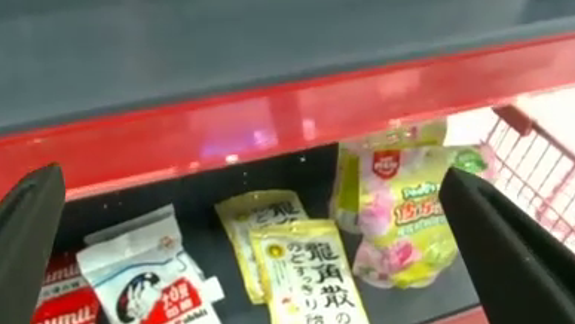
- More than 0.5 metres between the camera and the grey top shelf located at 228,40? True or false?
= False.
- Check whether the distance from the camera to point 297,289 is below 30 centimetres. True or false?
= False.
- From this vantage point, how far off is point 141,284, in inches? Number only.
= 23.4
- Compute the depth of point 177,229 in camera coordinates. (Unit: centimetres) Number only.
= 66.4
